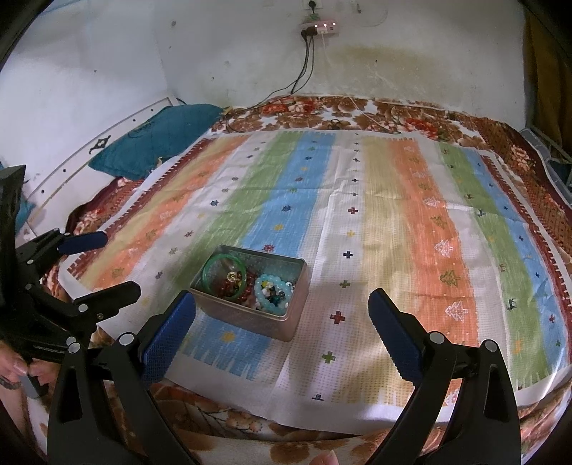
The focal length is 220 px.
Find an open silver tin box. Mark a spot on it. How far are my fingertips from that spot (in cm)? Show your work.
Where the fingertips would meet: at (287, 294), depth ≈ 12.9 cm
Open silver tin box: at (247, 315), depth ≈ 24.5 cm
Ahead = object depth - fingertip depth = 24.5 - 12.9 = 11.6 cm
Right of the fingertips ≈ -4.6 cm
Down from the fingertips ≈ 6.0 cm
Total distance = sqrt(ahead^2 + right^2 + down^2) = sqrt(11.6^2 + (-4.6)^2 + 6.0^2) = 13.8 cm
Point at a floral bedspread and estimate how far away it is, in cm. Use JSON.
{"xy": [322, 107], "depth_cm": 88.9}
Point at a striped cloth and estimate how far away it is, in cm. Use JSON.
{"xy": [393, 215], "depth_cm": 39.8}
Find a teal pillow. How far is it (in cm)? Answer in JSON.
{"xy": [157, 136], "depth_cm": 76.1}
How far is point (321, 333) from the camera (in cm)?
25.9
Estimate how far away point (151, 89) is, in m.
0.918
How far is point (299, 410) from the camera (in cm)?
18.2
